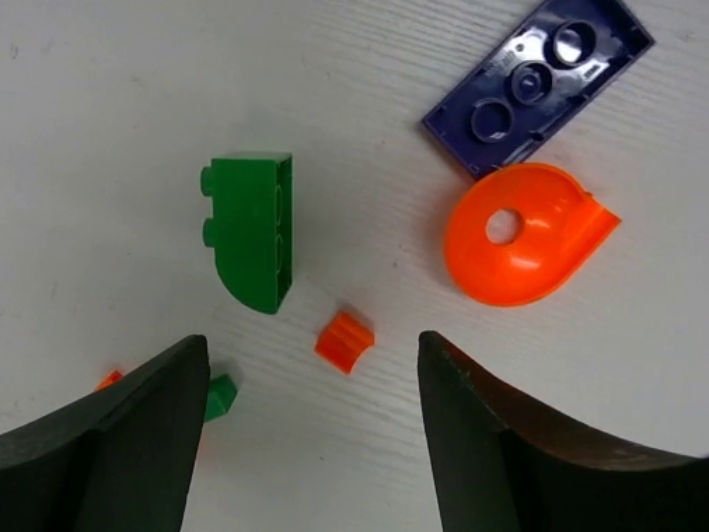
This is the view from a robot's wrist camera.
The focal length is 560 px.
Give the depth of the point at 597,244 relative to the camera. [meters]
0.18 m
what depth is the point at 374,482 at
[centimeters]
22 cm
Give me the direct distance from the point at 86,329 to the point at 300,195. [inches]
4 in
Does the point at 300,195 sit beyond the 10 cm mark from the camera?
yes
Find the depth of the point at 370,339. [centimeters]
20 cm
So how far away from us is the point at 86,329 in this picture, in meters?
0.21 m
